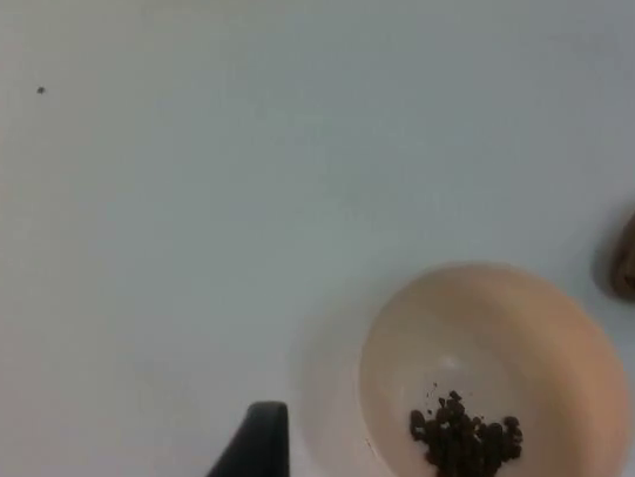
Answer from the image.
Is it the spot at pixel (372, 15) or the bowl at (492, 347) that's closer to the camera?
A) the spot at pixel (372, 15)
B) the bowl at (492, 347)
B

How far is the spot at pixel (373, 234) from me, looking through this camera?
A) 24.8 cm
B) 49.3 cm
B

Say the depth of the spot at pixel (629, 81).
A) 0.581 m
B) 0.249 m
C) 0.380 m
A

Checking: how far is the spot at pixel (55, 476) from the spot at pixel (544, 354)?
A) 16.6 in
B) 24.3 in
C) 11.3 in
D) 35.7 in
C

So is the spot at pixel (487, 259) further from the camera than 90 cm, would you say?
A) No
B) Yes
A

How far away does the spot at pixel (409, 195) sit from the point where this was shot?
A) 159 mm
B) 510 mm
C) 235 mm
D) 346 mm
B

